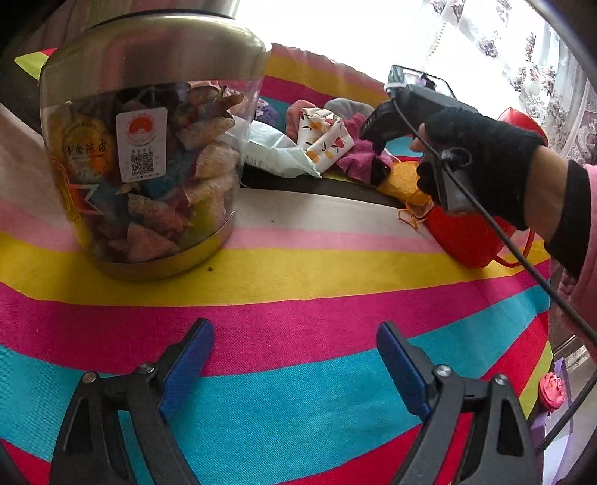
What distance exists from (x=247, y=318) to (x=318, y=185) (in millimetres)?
174

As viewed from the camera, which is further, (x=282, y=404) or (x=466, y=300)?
(x=466, y=300)

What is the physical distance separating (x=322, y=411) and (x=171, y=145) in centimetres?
13.9

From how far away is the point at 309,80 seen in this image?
0.289 meters

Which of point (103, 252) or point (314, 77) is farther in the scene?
point (314, 77)

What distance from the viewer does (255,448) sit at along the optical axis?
75mm

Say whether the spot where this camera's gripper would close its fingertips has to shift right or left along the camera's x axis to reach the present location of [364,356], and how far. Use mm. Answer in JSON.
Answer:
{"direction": "right", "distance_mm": 41}

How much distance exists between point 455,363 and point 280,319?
0.465ft

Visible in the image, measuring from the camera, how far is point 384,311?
0.151m

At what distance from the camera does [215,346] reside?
0.105 m

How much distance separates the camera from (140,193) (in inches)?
3.13

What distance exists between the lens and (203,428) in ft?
0.248

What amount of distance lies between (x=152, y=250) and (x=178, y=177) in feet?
0.136

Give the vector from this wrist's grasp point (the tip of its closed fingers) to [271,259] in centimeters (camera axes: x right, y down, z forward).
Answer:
(-1.6, -3.2, 2.5)

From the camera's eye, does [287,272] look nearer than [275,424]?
No

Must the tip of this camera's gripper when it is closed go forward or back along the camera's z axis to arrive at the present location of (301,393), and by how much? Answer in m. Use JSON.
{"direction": "back", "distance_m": 0.030}

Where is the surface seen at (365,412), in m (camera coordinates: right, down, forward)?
(0.038, 0.085, 0.099)

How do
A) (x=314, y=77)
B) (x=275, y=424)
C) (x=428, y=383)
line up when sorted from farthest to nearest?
1. (x=314, y=77)
2. (x=275, y=424)
3. (x=428, y=383)

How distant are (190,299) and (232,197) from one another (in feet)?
0.219

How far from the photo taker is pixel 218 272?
136mm

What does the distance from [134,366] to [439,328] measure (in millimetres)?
208

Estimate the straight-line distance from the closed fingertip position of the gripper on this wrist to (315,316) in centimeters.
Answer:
1.3

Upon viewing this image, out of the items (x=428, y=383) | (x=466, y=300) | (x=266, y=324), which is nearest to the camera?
(x=428, y=383)

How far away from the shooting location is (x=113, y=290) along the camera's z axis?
103 millimetres

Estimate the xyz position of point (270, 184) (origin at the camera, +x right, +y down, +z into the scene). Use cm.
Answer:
(-2.5, -6.9, 21.9)

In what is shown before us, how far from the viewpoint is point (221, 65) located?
64 millimetres

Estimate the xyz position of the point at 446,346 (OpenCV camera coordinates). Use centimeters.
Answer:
(11.8, 7.2, 14.2)
